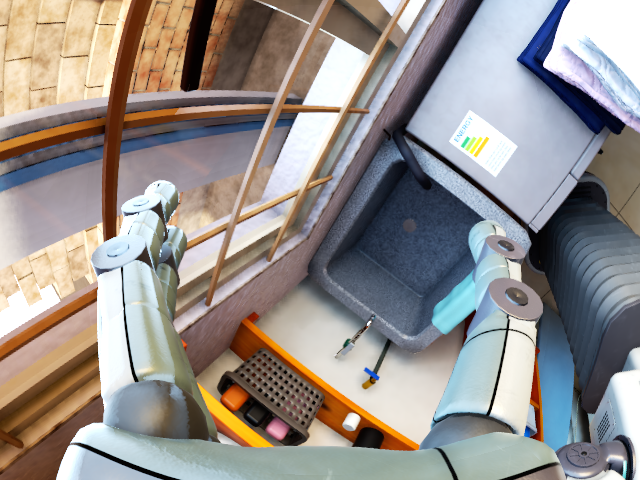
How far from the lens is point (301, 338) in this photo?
973 mm

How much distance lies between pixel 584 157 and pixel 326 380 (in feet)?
3.232

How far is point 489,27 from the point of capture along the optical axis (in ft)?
1.690

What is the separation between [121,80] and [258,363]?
27.14 inches

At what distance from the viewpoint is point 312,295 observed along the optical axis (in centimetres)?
114.8

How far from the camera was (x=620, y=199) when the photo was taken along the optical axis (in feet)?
3.334

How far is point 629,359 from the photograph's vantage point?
1.205ft

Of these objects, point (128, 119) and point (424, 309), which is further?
point (424, 309)

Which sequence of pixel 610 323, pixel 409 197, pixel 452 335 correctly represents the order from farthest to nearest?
pixel 452 335 > pixel 409 197 > pixel 610 323

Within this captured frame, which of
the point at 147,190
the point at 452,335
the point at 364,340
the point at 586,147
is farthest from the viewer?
the point at 452,335

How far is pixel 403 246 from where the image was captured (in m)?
1.081

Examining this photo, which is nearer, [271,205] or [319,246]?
[271,205]

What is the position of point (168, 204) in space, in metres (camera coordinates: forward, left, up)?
(0.109, 0.061, 0.014)

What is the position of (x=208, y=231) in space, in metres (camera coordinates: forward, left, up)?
(0.349, 0.137, 0.010)

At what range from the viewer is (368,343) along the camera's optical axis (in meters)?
1.083

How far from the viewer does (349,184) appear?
78.5 centimetres

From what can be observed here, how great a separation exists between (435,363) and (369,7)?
1.262m

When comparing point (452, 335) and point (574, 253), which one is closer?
point (574, 253)

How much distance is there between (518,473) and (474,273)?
0.097m

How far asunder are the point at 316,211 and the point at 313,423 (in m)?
0.600

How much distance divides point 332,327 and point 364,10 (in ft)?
3.232

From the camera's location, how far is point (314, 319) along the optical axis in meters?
1.061

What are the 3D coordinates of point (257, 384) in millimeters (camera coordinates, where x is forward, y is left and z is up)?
(640, 148, -341)
